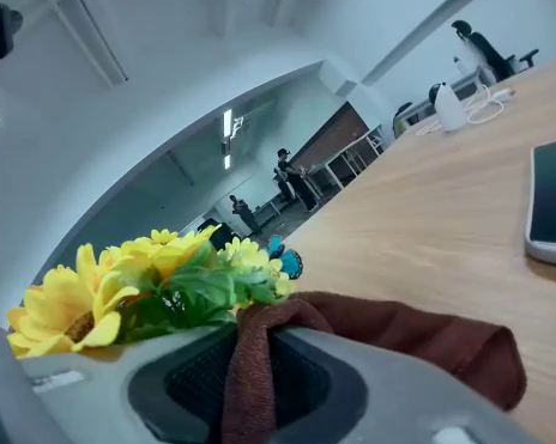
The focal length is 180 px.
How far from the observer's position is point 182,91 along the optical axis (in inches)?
69.99

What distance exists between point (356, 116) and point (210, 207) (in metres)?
3.94

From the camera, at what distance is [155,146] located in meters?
1.69

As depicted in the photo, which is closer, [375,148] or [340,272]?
[340,272]

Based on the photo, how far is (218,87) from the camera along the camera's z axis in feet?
6.25

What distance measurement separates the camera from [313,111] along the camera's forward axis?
11.769 ft

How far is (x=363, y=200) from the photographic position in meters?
0.40

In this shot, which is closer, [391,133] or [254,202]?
[391,133]

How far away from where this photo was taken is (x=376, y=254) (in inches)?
8.27

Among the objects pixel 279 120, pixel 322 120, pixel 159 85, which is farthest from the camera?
pixel 279 120

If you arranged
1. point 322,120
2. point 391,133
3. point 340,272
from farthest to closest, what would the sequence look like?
point 322,120
point 391,133
point 340,272

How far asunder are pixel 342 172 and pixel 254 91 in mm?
2537

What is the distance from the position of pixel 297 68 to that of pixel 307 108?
1.47m

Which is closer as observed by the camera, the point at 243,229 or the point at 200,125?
the point at 200,125

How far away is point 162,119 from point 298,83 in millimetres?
2883

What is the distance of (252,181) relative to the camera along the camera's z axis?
4.89 meters

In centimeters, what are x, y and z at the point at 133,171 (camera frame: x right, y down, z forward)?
(-163.3, -60.7, 166.7)

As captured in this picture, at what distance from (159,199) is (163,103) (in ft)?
10.60

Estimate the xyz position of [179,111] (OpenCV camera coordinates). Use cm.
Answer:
(-112.2, -132.3, 176.9)

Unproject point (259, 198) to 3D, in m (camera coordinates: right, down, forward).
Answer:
(-0.501, -0.661, 4.932)

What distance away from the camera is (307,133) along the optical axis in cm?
416.1

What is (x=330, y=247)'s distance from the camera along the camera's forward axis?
31.5cm

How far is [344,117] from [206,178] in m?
3.61
